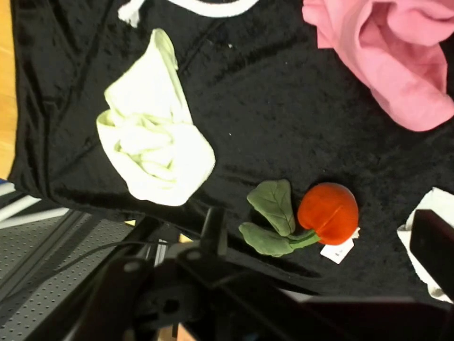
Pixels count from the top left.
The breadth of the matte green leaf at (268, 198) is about 67 millimeters.
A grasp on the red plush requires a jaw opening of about 76 millimeters.
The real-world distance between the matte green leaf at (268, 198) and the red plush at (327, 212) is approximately 82 millimeters.
